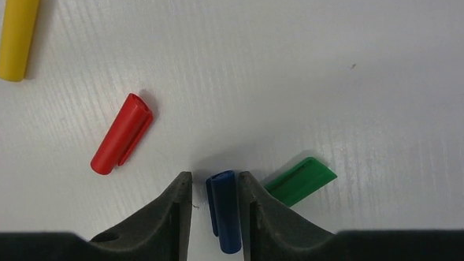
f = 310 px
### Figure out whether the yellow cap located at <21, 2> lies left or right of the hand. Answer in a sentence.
From the hand's current position, the yellow cap located at <21, 2> is to the left.

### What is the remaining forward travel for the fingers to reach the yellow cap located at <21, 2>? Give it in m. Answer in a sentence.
Only counting the approach direction, the yellow cap located at <21, 2> is forward of the fingertip plane by 0.048 metres.

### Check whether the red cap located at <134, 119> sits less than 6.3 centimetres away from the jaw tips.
Yep

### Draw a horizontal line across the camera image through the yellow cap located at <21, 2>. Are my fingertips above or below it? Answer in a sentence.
The fingertips appear below the yellow cap located at <21, 2> in the camera image.

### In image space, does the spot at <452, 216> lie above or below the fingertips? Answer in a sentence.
The spot at <452, 216> appears below the fingertips in the frame.

